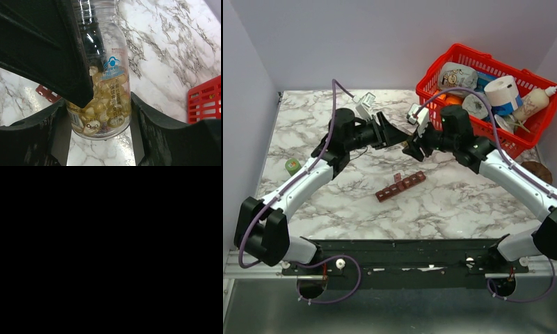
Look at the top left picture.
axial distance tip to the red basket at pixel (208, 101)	7.0 cm.
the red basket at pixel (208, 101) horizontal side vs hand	Right.
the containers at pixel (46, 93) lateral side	Left.
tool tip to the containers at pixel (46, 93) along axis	10.8 cm.
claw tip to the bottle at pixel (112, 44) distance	6.4 cm.
